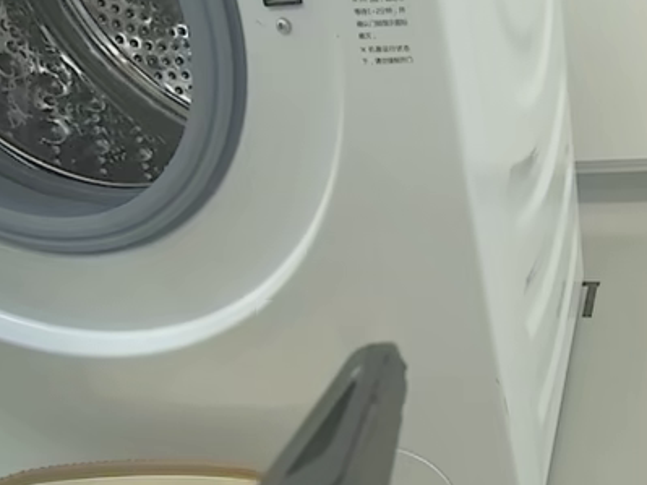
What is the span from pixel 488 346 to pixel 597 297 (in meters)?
0.461

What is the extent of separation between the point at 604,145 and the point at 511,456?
63.3cm

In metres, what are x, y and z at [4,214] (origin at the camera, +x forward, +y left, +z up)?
(0.635, 0.210, 0.018)

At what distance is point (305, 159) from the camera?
0.521 m

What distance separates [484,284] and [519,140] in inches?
5.67

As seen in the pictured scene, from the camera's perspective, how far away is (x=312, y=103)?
0.497 metres

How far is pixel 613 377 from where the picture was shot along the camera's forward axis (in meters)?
0.802

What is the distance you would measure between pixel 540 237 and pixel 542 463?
19.2cm

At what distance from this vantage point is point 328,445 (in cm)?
9.6

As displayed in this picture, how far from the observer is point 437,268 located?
0.508 meters

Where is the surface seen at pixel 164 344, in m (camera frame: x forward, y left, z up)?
(0.633, 0.108, -0.073)

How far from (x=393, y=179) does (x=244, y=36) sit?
0.379 feet

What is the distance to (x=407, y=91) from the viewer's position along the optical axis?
45.5 cm

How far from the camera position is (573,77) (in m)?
1.041

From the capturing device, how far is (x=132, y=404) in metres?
0.675

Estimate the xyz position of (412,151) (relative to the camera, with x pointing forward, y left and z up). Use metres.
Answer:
(0.472, -0.050, 0.052)

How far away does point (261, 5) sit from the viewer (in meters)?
0.480
